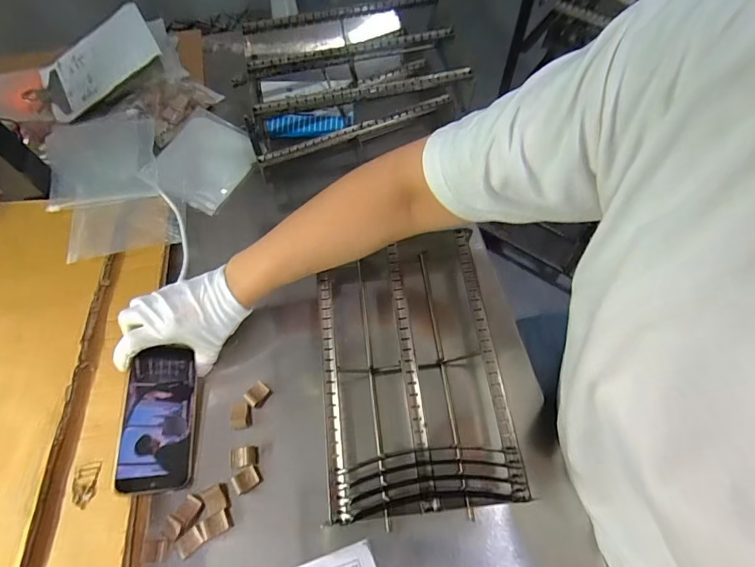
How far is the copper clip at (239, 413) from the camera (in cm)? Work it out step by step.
Edge pixels: (241, 401), (241, 429)
Real size parallel to the image plane ~ 3.3 cm
Apparent size = 429 - 401 = 28 px
Focal length ~ 410 px
Depth = focal length * real size / apparent size = 410 * 3.3 / 28 = 48.3 cm
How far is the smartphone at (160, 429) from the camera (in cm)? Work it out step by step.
Edge pixels: (161, 346), (151, 492)
Real size parallel to the image plane ~ 16.6 cm
Apparent size = sqrt((161 - 151)**2 + (492 - 346)**2) = 146 px
Depth = focal length * real size / apparent size = 410 * 16.6 / 146 = 46.6 cm
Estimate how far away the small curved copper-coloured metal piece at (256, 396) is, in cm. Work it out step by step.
Edge pixels: (267, 385), (248, 404)
Real size parallel to the image plane ~ 3.3 cm
Apparent size = sqrt((267 - 248)**2 + (404 - 385)**2) = 27 px
Depth = focal length * real size / apparent size = 410 * 3.3 / 27 = 50.1 cm
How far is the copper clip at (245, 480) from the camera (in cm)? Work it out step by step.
Edge pixels: (233, 487), (259, 470)
Real size parallel to the image plane ~ 3.5 cm
Apparent size = sqrt((259 - 233)**2 + (487 - 470)**2) = 31 px
Depth = focal length * real size / apparent size = 410 * 3.5 / 31 = 46.3 cm
